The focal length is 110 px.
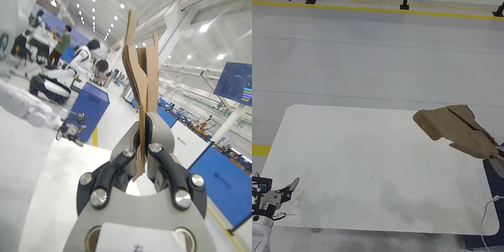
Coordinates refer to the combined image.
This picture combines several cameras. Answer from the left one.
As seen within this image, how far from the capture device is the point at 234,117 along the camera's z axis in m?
3.029

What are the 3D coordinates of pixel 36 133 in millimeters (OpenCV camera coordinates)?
(-1261, 107, 1723)

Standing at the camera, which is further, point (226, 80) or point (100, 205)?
point (226, 80)

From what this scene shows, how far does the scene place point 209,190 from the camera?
258.6 cm

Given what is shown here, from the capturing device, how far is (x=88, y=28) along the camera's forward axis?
6.545 meters

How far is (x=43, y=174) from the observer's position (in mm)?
581

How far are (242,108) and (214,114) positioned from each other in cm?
136.2

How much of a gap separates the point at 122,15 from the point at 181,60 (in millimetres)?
4056

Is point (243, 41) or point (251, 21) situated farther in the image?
point (243, 41)

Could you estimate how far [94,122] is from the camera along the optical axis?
73.62 inches

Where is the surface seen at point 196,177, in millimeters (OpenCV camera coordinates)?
(44, 32, 68)

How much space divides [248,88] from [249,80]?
0.743 feet

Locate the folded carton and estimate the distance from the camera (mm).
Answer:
(139,79), 97 mm

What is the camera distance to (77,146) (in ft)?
2.867

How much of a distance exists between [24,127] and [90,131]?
0.889 metres

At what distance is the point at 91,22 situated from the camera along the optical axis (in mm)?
6379

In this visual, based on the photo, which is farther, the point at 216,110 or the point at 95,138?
the point at 216,110

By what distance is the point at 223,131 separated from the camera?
10.391 ft
